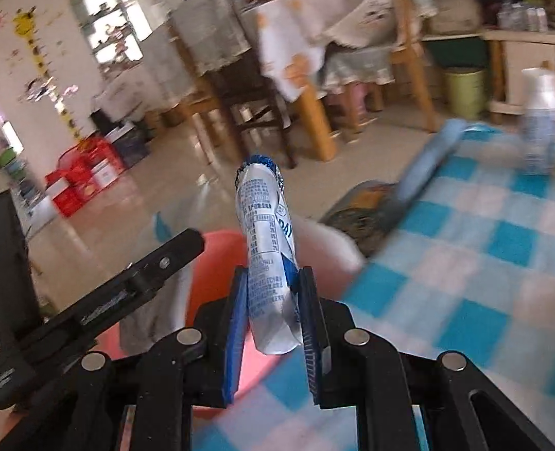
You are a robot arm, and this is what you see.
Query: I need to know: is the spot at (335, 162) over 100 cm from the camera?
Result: Yes
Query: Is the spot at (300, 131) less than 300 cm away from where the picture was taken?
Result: Yes
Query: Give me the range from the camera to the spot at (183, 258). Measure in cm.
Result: Approx. 18.9 cm
